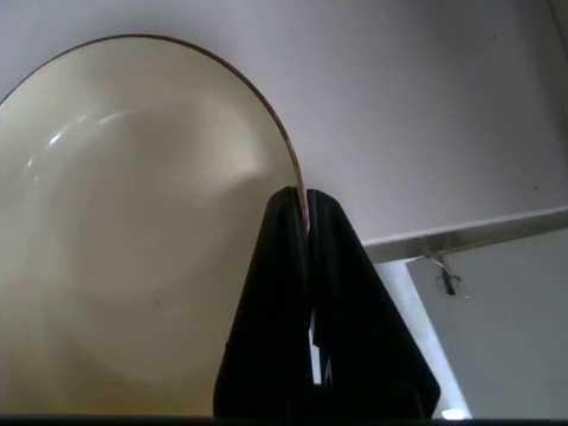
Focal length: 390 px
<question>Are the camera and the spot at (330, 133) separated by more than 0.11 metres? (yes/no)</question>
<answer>yes</answer>
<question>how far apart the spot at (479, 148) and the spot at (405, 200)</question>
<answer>~0.042 metres</answer>
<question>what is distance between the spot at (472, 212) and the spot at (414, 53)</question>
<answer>~0.080 metres</answer>
